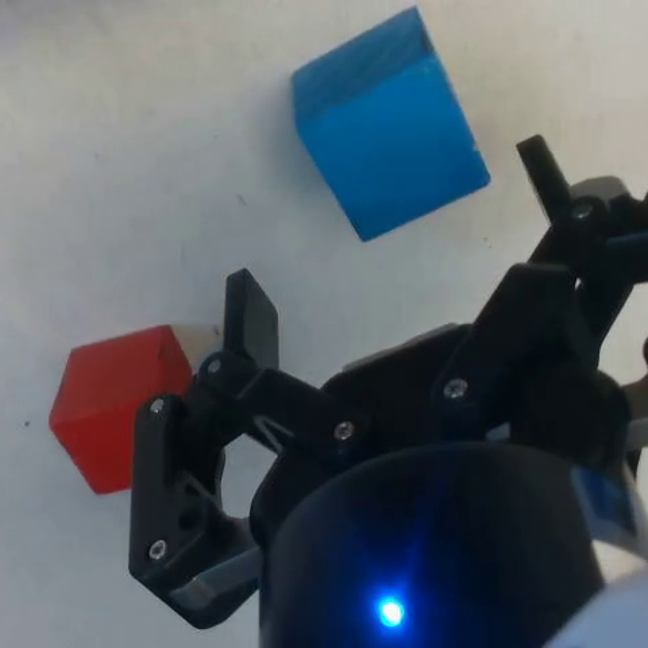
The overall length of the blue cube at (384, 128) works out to 3 inches.
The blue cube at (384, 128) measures 2 inches across.
